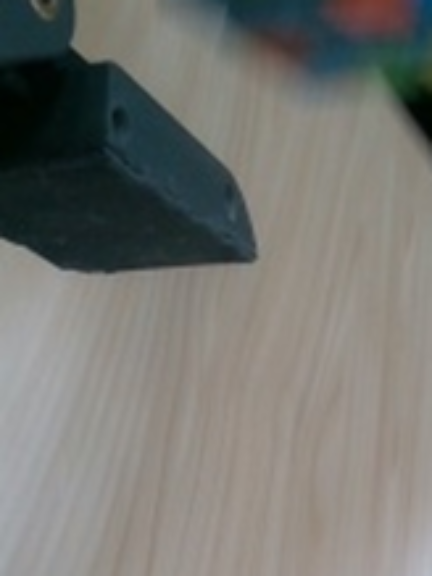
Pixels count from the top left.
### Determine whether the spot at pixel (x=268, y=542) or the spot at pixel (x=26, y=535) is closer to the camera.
The spot at pixel (x=26, y=535)

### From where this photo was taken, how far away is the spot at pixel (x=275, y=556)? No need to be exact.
Around 325 millimeters

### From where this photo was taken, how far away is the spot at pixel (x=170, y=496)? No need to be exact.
Around 293 millimeters

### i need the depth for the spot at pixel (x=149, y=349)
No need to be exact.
Around 317 millimeters

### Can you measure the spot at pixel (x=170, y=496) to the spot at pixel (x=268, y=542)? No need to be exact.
Around 61 millimeters

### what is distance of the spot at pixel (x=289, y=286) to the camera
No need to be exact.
Around 414 millimeters

